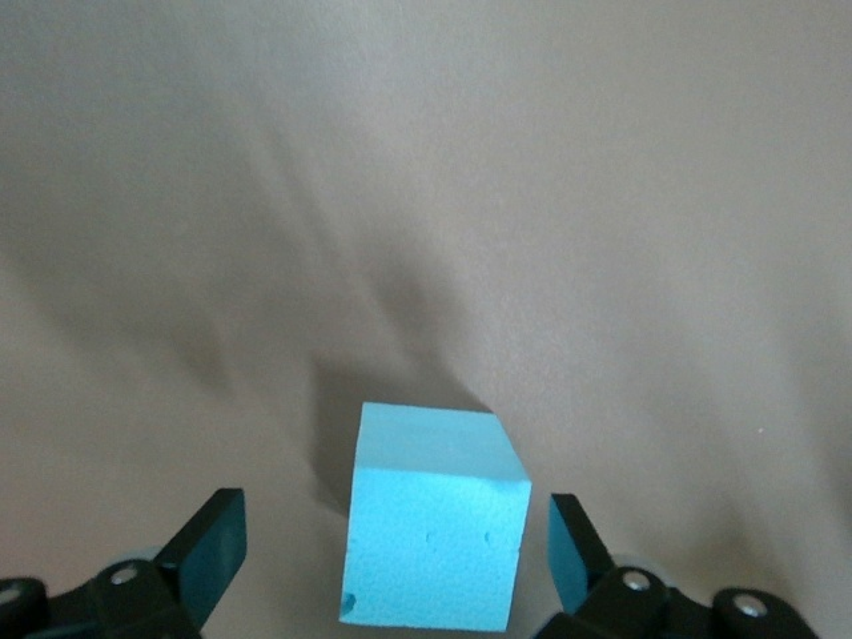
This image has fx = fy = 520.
Fingers up or down in cam image for the blue block at pixel <442, 486> = up
the blue block at pixel <442, 486> side relative to gripper (left/right) = right
